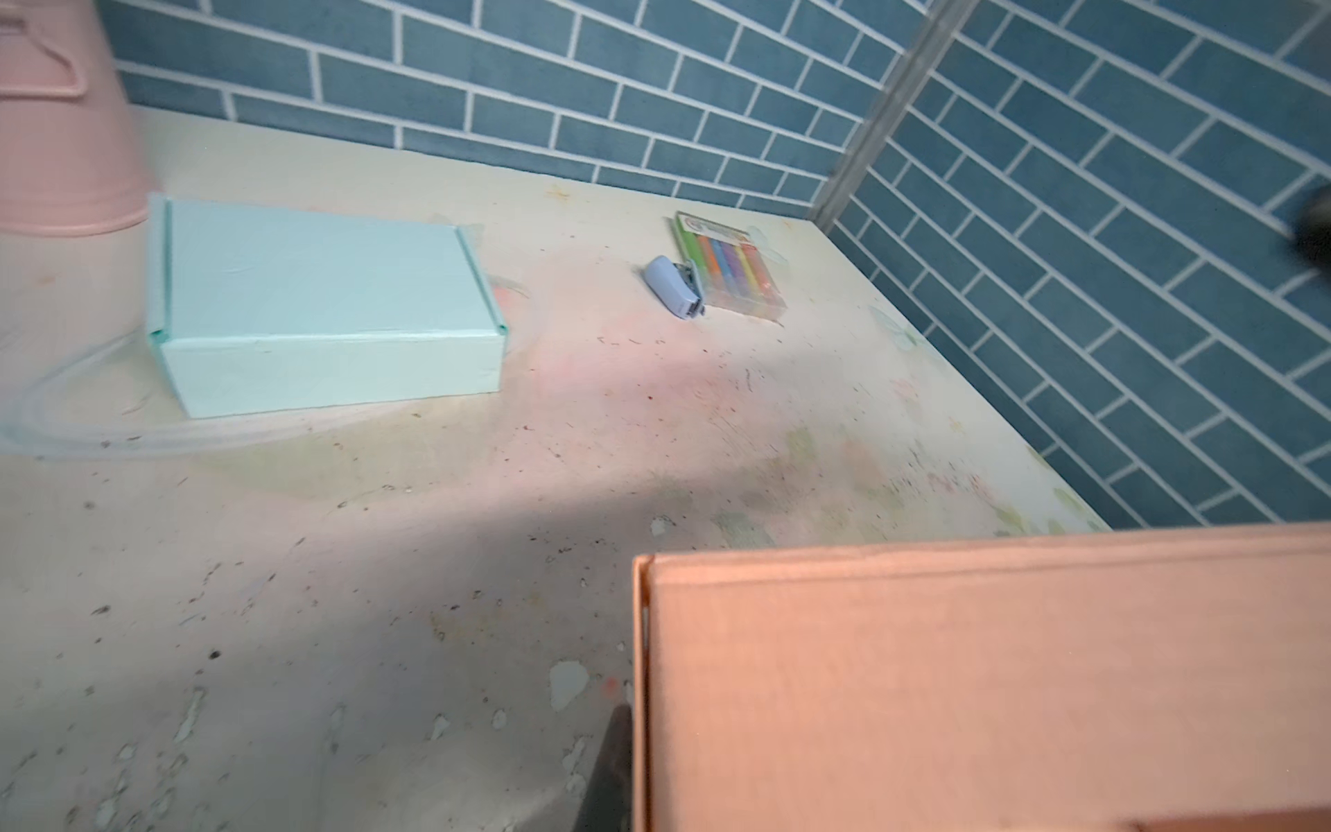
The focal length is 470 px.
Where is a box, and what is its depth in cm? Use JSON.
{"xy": [302, 307], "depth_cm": 23.4}
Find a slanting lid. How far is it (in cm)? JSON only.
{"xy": [270, 272], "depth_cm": 23.8}
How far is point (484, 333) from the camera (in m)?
0.272
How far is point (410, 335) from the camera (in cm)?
25.0
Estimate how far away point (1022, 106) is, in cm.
58.9
